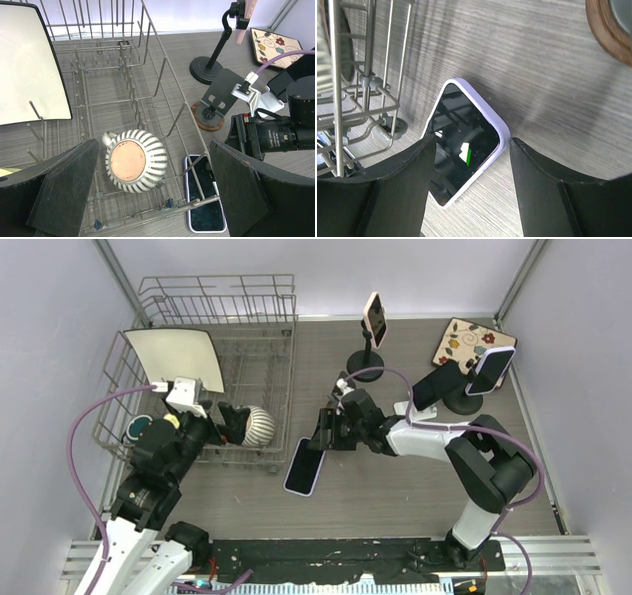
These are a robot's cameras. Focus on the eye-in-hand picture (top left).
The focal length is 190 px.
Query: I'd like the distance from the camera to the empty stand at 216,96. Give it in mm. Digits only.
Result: 443
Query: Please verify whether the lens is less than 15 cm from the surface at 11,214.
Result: yes
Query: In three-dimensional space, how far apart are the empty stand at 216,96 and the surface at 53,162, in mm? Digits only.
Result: 403
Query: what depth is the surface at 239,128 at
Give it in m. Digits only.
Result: 0.329
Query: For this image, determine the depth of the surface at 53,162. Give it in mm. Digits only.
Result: 93
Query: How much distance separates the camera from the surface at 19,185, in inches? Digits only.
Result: 2.5
